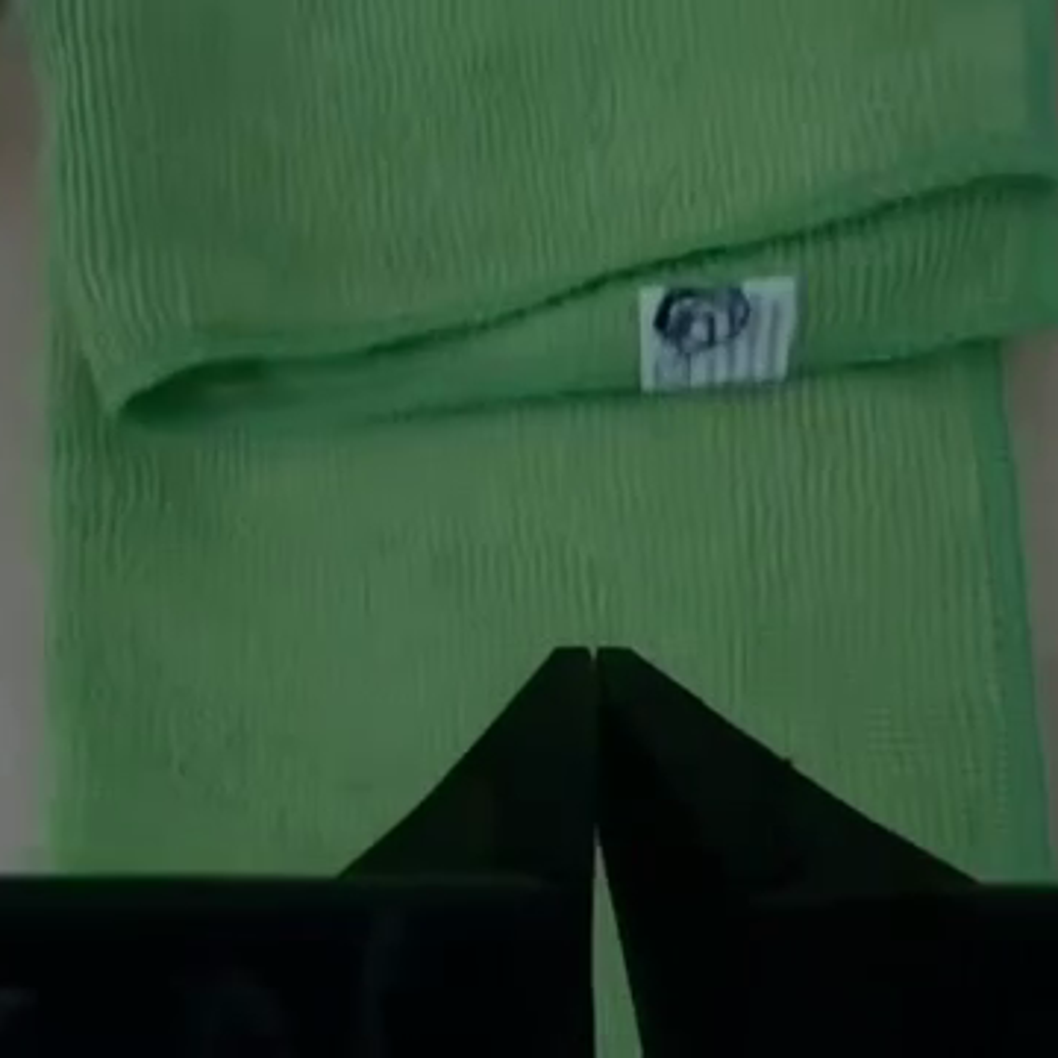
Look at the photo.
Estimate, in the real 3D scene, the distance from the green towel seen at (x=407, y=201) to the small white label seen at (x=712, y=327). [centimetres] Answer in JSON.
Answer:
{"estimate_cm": 5.6}
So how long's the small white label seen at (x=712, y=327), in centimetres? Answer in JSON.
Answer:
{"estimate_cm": 2.2}
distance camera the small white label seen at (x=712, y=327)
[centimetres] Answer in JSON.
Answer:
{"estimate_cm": 13.8}
